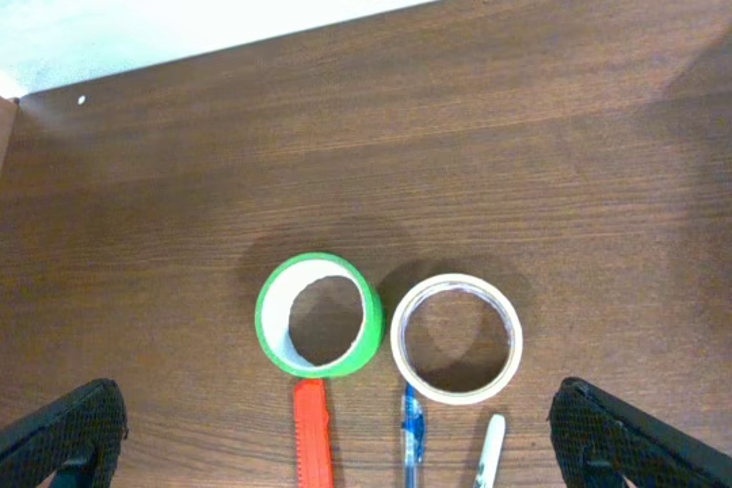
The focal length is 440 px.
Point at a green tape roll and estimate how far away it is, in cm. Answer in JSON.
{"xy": [309, 266], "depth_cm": 34.5}
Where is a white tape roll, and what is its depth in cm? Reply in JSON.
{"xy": [439, 283], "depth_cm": 33.1}
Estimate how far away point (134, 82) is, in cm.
51.8
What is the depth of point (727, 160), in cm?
31.8
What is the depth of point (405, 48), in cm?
42.5
